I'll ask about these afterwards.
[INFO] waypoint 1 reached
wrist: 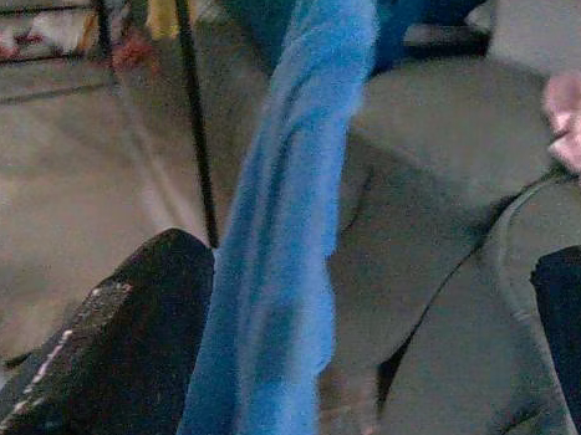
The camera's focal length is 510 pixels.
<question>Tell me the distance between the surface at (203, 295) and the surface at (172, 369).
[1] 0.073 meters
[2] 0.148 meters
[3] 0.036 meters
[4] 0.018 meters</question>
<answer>4</answer>
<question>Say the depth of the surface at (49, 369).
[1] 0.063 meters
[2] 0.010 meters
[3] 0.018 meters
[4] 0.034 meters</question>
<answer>1</answer>
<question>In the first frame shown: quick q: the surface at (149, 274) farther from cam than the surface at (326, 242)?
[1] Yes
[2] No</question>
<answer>2</answer>
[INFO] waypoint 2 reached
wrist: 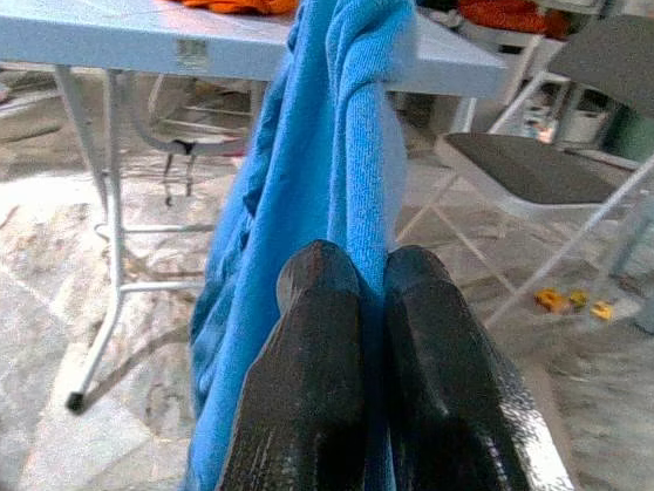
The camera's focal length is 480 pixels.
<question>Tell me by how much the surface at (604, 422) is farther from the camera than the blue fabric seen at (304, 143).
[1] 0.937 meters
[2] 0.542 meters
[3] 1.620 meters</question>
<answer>1</answer>
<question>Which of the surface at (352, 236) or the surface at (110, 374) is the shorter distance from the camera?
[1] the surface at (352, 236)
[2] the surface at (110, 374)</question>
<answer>1</answer>
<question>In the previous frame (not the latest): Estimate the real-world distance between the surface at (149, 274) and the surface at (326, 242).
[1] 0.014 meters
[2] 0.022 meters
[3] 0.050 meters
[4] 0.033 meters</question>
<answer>3</answer>
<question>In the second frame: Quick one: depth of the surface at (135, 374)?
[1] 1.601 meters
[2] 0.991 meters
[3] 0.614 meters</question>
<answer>2</answer>
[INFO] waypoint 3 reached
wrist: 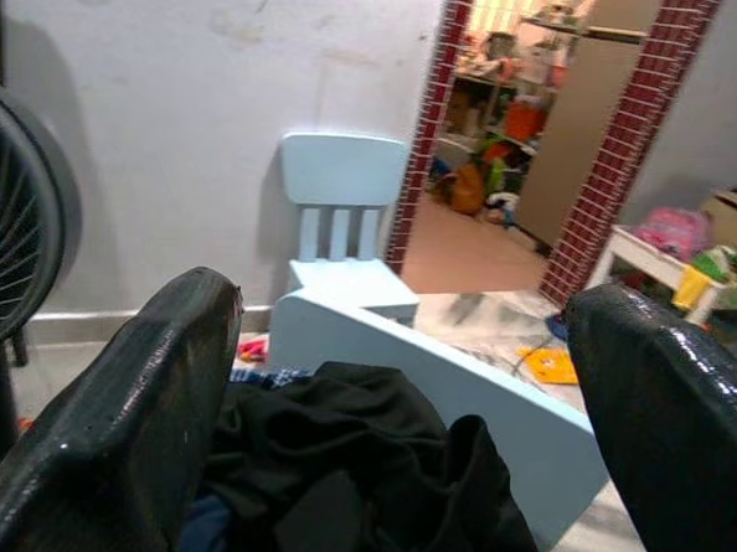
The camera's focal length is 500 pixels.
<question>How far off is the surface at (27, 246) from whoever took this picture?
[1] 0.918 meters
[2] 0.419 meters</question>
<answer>2</answer>
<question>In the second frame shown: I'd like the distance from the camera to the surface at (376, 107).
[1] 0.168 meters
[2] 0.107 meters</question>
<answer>2</answer>
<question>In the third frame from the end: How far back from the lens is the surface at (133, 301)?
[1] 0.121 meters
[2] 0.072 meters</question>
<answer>2</answer>
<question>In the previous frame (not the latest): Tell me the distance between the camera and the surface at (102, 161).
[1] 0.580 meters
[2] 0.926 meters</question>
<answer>2</answer>
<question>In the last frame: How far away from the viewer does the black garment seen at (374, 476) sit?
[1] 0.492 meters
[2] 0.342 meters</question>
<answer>2</answer>
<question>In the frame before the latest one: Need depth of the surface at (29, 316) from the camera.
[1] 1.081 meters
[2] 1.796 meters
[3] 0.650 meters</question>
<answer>1</answer>
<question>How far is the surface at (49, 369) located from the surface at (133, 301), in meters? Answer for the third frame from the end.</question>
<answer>0.014 meters.</answer>
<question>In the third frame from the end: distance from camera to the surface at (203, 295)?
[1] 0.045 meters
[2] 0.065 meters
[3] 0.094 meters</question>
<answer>3</answer>
